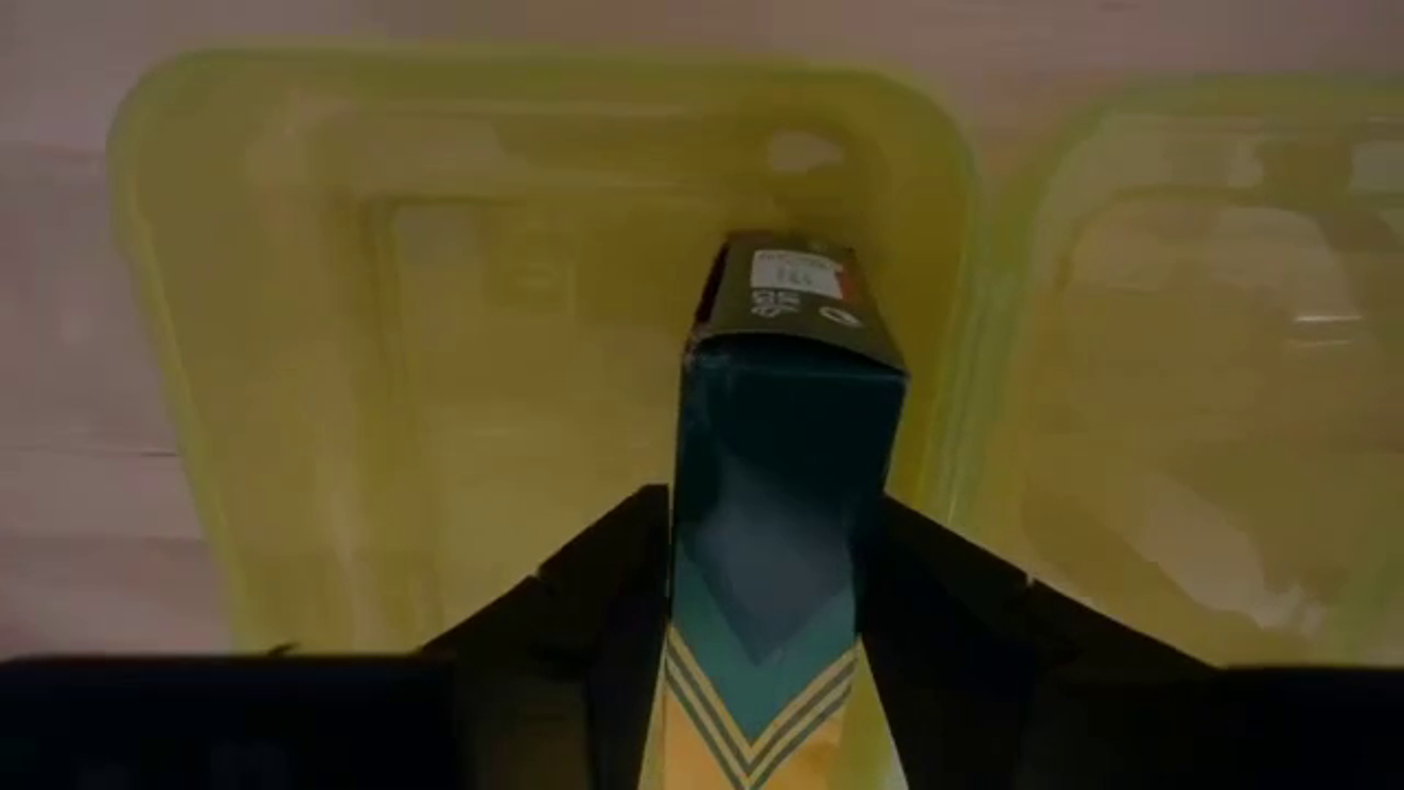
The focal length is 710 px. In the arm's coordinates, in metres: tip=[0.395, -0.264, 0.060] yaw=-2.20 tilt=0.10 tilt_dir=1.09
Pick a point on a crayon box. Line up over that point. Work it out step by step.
Crayon box: at (779, 442)
Where the gripper would land: (772, 525)
Gap right in the picture ≈ 0.001 m
Gap up in the picture ≈ 0.023 m
Picture right, in the arm's axes = (cos(yaw), sin(yaw)) = (cos(-2.20), sin(-2.20)) = (-0.589, -0.808)
Picture up, in the arm's axes = (-sin(yaw), cos(yaw)) = (0.808, -0.589)
Move = gap right × picture right + gap up × picture up = 0.001 × (-0.589, -0.808) + 0.023 × (0.808, -0.589) = (0.018, -0.014) m
Target = tip + move = (0.395, -0.264) + (0.018, -0.014) = (0.413, -0.278) m
Length of the move = √(0.018² + (-0.014)²) = 0.023 m
Already lined up (within 0.02 m)? 0.023 ≥ 0.02, so no
